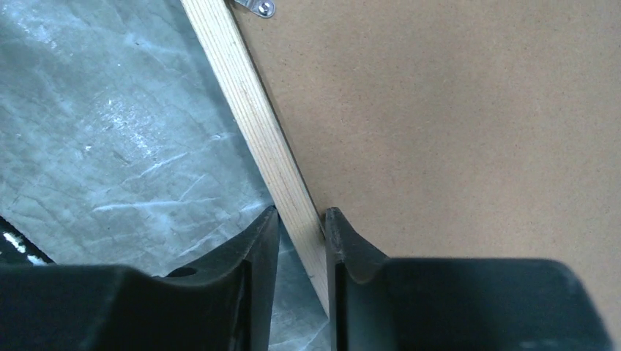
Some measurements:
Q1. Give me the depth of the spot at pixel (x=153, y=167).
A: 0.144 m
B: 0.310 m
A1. A

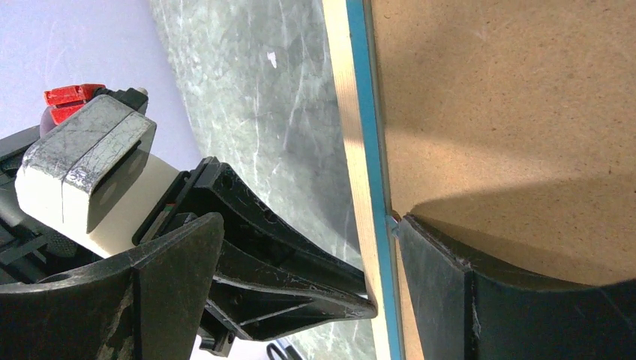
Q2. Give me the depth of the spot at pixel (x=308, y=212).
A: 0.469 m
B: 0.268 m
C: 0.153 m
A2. B

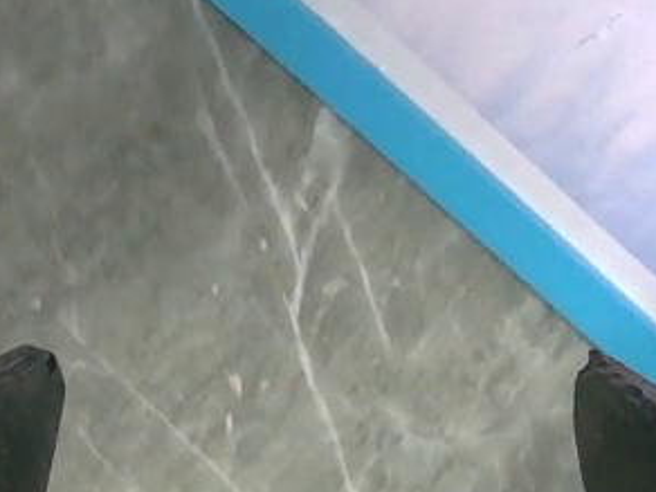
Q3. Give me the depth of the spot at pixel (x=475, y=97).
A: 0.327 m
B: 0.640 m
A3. A

